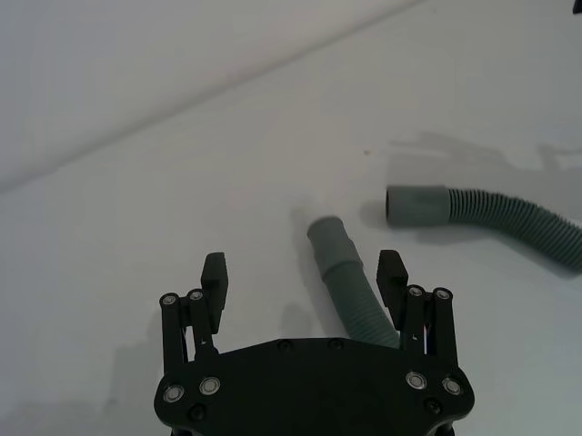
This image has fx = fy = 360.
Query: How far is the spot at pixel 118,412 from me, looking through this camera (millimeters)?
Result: 190
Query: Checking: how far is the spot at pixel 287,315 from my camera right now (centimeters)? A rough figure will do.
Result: 23
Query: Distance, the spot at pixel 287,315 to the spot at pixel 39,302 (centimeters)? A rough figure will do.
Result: 17
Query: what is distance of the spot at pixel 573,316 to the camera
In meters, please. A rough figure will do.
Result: 0.22
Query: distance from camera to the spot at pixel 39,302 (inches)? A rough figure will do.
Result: 9
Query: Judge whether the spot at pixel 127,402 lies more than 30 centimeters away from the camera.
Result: Nope.
